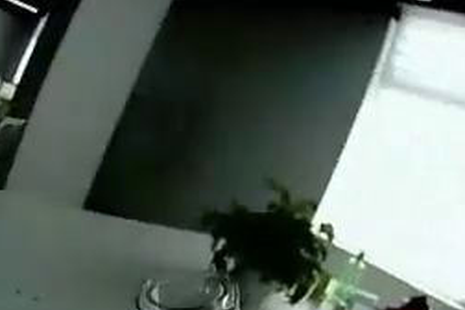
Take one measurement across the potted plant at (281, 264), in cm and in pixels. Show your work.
Physical span ~ 28.3 cm
Edges: (254, 211), (300, 300)
Span in the image = sqrt((300 - 254)**2 + (300 - 211)**2) = 100 px
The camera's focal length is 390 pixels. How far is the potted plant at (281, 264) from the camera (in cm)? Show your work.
Depth = focal length * physical span / span in the image = 390 * 28.3 / 100 = 110.4 cm
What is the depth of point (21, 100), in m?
2.841
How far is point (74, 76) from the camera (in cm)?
278.1
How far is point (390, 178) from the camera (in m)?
2.311
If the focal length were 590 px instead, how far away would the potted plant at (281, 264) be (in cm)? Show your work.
Depth = focal length * physical span / span in the image = 590 * 28.3 / 100 = 167.0 cm
